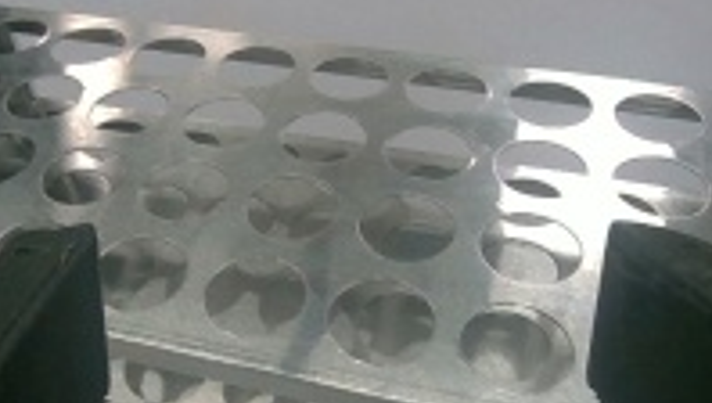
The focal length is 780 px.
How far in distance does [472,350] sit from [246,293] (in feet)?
0.141

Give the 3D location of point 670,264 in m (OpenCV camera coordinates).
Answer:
(0.035, 0.007, 0.091)

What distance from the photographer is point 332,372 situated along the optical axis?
0.425ft

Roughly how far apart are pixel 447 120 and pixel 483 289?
0.164 ft

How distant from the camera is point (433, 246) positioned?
0.152m

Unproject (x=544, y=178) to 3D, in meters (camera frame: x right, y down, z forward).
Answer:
(0.038, -0.004, 0.166)

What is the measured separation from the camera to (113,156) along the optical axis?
0.170m

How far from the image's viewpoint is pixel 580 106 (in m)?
0.189

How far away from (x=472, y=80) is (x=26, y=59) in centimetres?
11.2

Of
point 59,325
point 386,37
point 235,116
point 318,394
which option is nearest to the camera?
point 59,325

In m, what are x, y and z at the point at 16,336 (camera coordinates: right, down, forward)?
(-0.032, 0.013, 0.071)

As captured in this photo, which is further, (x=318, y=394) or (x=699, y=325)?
(x=318, y=394)

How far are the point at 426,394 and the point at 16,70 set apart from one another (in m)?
0.135

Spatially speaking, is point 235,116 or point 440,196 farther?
point 235,116

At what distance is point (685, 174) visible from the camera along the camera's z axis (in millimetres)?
168

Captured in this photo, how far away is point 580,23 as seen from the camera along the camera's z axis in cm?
34.9

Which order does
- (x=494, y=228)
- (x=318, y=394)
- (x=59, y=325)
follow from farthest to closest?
1. (x=494, y=228)
2. (x=318, y=394)
3. (x=59, y=325)

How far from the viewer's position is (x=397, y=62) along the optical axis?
19.7 centimetres

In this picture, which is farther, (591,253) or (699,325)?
(591,253)

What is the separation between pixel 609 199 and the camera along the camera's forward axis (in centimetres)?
16.0

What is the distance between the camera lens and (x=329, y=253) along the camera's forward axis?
0.149 m

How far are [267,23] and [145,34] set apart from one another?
151mm

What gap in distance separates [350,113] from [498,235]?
0.048 m
